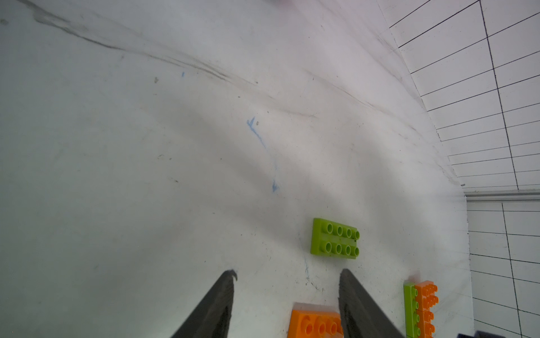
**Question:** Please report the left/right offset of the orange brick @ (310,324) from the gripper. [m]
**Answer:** 0.028 right

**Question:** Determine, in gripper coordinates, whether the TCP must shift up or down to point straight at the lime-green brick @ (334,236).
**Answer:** down

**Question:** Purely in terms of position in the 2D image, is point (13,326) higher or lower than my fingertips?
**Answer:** lower

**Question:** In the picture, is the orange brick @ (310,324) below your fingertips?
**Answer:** yes

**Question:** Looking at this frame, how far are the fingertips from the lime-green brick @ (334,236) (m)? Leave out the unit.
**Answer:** 0.114

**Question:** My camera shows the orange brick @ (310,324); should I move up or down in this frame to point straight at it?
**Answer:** down

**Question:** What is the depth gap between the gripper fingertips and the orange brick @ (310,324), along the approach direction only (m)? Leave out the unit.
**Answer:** 0.023

